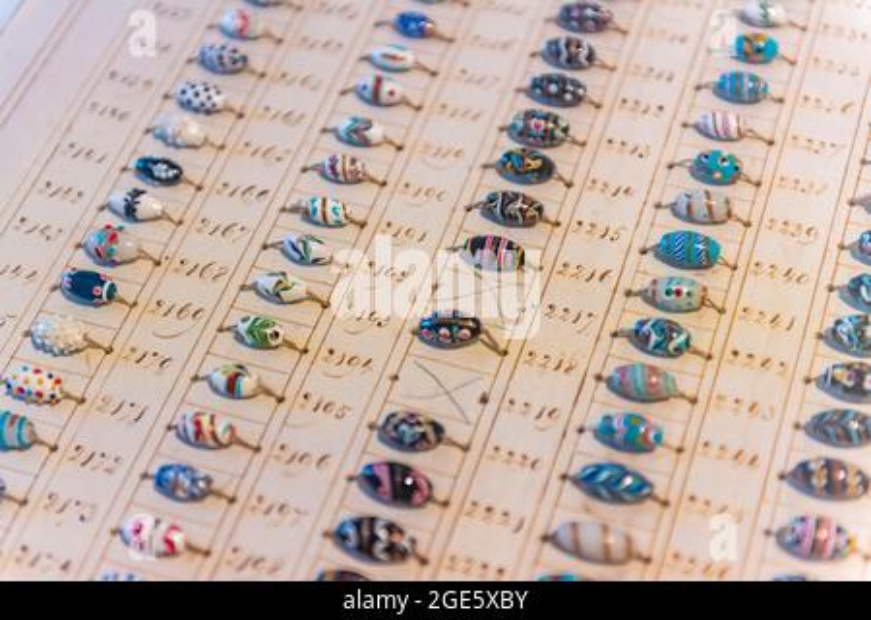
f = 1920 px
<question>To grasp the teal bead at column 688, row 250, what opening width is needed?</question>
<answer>0.4 in</answer>
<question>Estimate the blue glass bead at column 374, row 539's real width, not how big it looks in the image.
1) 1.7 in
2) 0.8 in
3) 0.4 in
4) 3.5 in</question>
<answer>3) 0.4 in</answer>
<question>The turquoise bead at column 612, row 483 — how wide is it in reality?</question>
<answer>0.3 in</answer>
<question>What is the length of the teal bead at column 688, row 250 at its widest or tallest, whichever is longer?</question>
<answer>0.6 in</answer>
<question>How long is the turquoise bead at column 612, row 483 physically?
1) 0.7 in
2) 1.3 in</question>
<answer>1) 0.7 in</answer>
